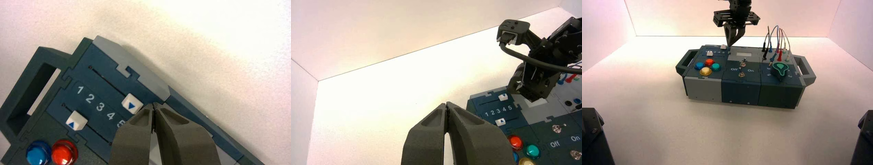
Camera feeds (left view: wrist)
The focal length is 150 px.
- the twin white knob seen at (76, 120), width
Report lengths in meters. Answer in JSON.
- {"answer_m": 0.02}
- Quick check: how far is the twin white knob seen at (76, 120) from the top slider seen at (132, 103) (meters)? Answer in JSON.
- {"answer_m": 0.06}
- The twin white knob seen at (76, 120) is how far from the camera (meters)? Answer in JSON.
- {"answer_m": 0.15}
